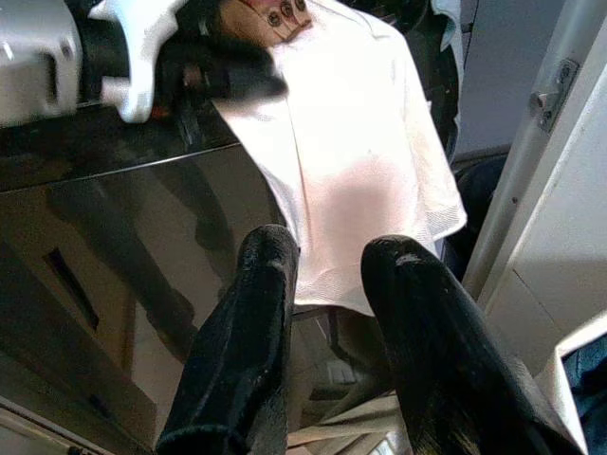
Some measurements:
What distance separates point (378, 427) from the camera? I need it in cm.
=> The depth is 80.3 cm.
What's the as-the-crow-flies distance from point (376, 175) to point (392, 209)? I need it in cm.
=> Roughly 4.3 cm.
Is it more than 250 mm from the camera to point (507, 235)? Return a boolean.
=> true
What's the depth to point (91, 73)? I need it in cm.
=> Maybe 20.4 cm.
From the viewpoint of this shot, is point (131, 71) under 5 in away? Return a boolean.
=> false
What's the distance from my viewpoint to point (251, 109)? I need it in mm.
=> Point (251, 109) sits about 316 mm away.
